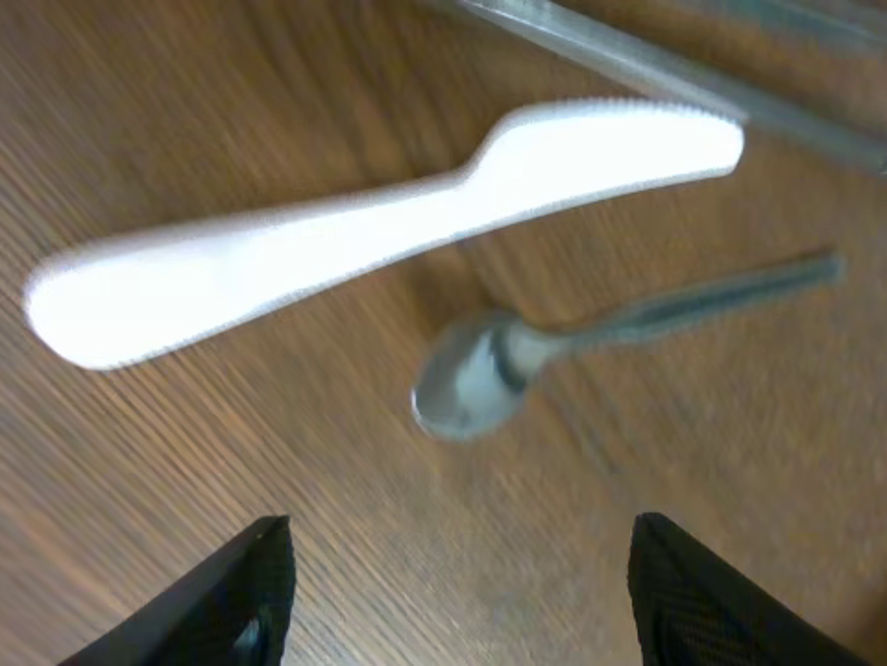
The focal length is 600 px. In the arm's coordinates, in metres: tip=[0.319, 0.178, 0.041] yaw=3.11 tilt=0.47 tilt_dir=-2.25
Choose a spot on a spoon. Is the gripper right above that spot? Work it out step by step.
Spoon: pixel (494, 352)
Where the gripper would land: (395, 451)
Error right in the image ≈ 0.025 m
Error up in the image ≈ 0.024 m
Image right, in the arm's axes = (cos(yaw), sin(yaw)) = (cos(3.11), sin(3.11)) = (-1.000, 0.032)
Image up, in the arm's axes = (-sin(yaw), cos(yaw)) = (-0.032, -1.000)
Move = error right · image right + error up · image up = 0.025 · (-1.000, 0.032) + 0.024 · (-0.032, -1.000) = (-0.026, -0.023) m
Target = tip + move = (0.319, 0.178) + (-0.026, -0.023) = (0.293, 0.155) m
Length of the move = √((-0.026)² + (-0.023)²) = 0.035 m
Lined up (within 0.02 m)? 0.035 ≥ 0.02, so no
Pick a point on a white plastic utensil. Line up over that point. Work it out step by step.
White plastic utensil: pixel (150, 289)
Where the gripper would land: (395, 451)
Error right in the image ≈ -0.053 m
Error up in the image ≈ 0.039 m
Image right, in the arm's axes = (cos(yaw), sin(yaw)) = (cos(3.11), sin(3.11)) = (-1.000, 0.032)
Image up, in the arm's axes = (-sin(yaw), cos(yaw)) = (-0.032, -1.000)
Move = error right · image right + error up · image up = -0.053 · (-1.000, 0.032) + 0.039 · (-0.032, -1.000) = (0.052, -0.041) m
Target = tip + move = (0.319, 0.178) + (0.052, -0.041) = (0.371, 0.137) m
Length of the move = √(0.052² + (-0.041)²) = 0.066 m
Lined up already (within 0.02 m)? 0.066 ≥ 0.02, so no
